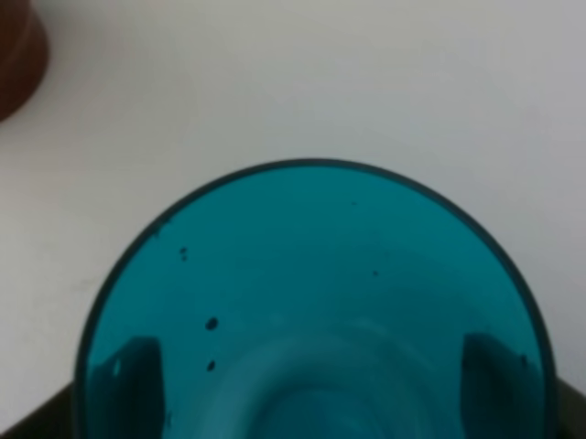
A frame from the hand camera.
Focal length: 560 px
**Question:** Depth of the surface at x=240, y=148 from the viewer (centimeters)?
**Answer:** 20.8

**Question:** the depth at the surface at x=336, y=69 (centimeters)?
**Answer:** 22.0

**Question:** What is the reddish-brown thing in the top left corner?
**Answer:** It is a rounded, dark reddish-brown object that is cut off by the photo's edge, so I can't tell exactly what it is.

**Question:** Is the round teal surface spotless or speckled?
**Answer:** Speckled with dark spots

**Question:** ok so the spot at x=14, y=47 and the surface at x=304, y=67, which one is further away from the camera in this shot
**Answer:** surface at x=304, y=67

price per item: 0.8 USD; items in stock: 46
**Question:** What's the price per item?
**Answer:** The price per item is 0.8 USD.

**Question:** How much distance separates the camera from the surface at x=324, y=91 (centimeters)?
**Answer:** 21.7

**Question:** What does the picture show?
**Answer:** A close-up of a round teal object with a dark rim on a pale surface, with part of a reddish-brown object in the top left corner.

